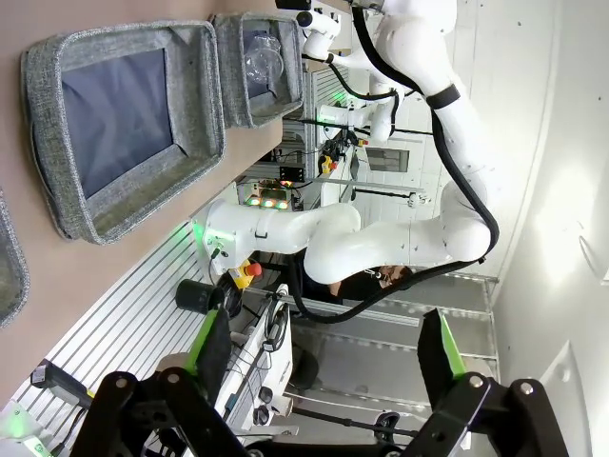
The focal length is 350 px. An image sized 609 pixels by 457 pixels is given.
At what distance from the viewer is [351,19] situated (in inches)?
88.94

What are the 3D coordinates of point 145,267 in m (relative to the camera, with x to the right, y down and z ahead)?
(-0.355, 0.074, 0.691)

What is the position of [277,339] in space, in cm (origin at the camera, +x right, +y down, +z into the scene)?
(-11.2, 38.3, 120.0)

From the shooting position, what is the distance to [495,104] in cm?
278.1

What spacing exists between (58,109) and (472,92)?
10.982 feet

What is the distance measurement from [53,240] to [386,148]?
2626mm

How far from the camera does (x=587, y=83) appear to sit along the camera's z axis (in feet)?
5.978

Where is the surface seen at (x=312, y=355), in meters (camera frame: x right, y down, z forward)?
(0.040, 1.185, 3.195)

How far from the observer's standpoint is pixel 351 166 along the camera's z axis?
2.732m

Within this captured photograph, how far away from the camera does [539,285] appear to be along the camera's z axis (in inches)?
101.64

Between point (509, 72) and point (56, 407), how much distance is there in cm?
361.8

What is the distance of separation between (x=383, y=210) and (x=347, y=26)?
1973mm

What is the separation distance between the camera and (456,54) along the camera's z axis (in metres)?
2.673

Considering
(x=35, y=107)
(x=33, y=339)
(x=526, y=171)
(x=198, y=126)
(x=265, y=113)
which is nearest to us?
(x=35, y=107)

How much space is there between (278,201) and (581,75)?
2713 millimetres

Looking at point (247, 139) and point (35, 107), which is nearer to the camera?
point (35, 107)

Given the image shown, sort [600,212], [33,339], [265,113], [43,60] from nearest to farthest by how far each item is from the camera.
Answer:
1. [43,60]
2. [33,339]
3. [265,113]
4. [600,212]

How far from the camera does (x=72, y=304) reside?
1.159 feet

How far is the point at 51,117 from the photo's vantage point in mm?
238

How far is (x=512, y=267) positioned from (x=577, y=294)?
1.486m

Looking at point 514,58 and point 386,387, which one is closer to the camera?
point 514,58

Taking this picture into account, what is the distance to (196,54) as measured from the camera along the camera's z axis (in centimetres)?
45.6

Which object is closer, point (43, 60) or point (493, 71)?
point (43, 60)
